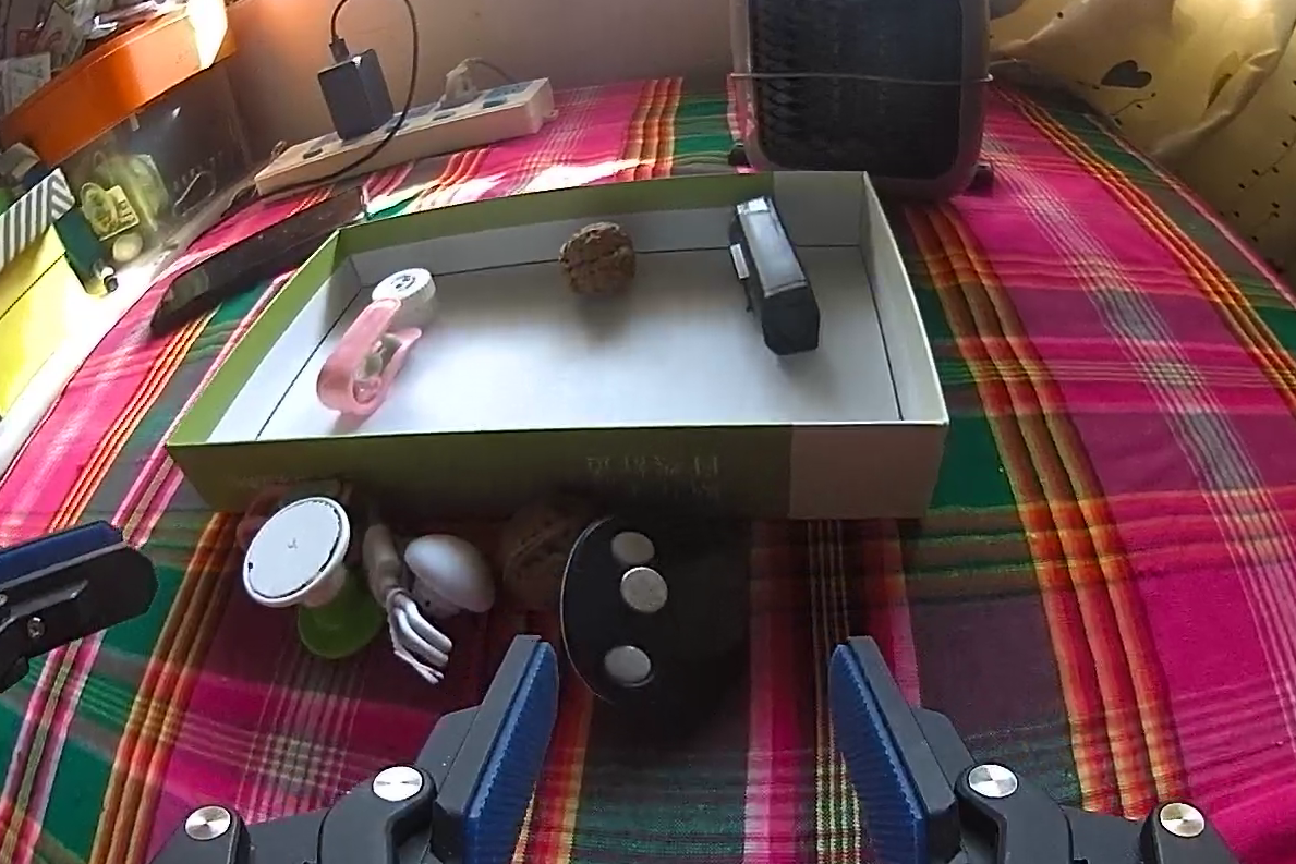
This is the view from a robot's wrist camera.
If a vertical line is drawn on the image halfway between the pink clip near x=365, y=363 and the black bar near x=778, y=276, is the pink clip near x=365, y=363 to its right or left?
left
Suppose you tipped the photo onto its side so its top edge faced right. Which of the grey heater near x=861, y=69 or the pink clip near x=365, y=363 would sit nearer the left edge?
the pink clip
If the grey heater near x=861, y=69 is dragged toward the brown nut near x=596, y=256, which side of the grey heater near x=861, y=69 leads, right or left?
left
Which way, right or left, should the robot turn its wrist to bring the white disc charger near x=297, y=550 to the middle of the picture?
left
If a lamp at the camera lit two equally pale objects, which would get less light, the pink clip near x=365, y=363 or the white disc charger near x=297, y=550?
the pink clip
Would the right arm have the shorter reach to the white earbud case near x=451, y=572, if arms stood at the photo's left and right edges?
no
